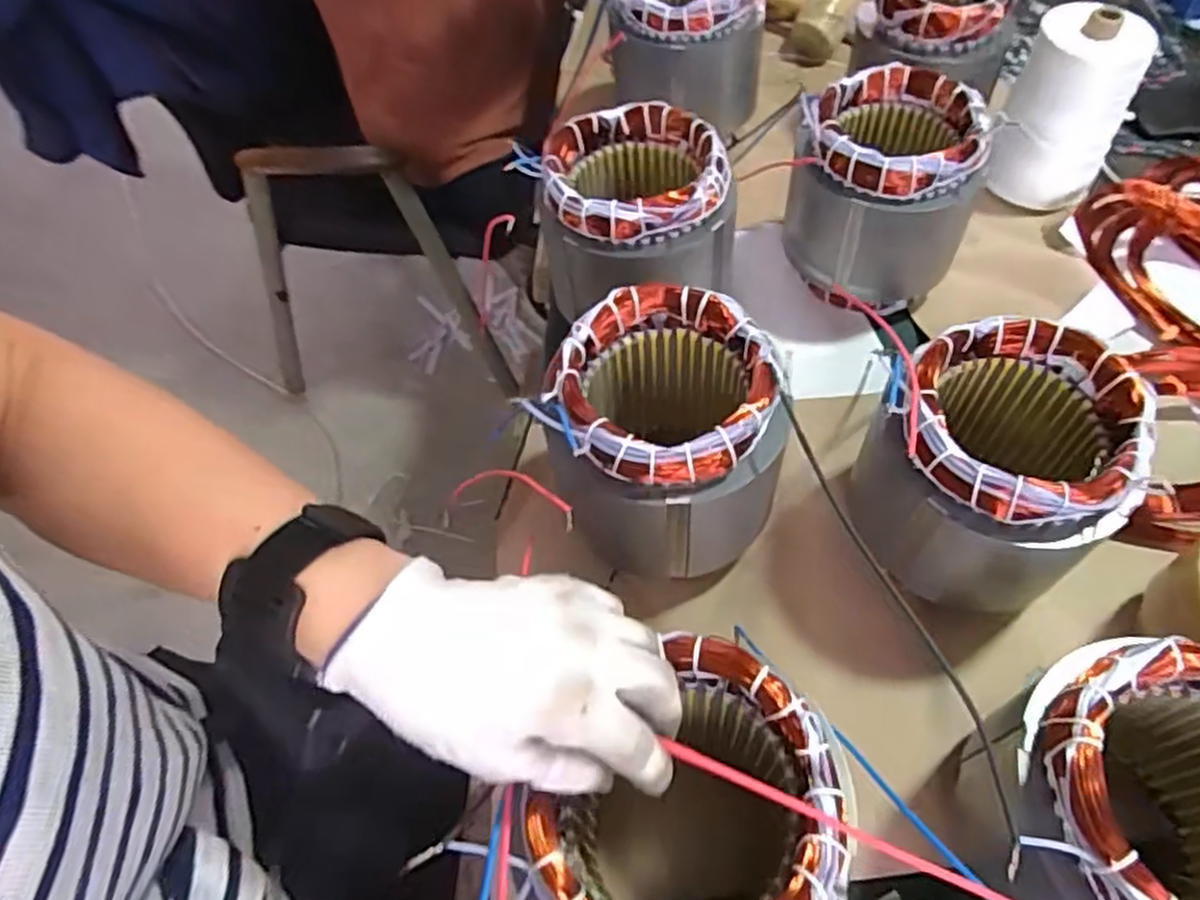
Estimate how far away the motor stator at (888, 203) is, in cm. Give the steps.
Edge pixels: (889, 63), (889, 313)
Real size ≈ 21.7 cm
Apparent size = 313 - 63 = 250 px
Focal length ≈ 730 px
Distance from the camera = focal length · real size / apparent size = 730 · 21.7 / 250 = 63.4 cm
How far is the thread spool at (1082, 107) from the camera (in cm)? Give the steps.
Edge pixels: (1113, 7), (1021, 210)
Real size ≈ 21.6 cm
Apparent size = √((1113 - 1021)² + (210 - 7)²) = 223 px
Distance from the camera = focal length · real size / apparent size = 730 · 21.6 / 223 = 70.7 cm
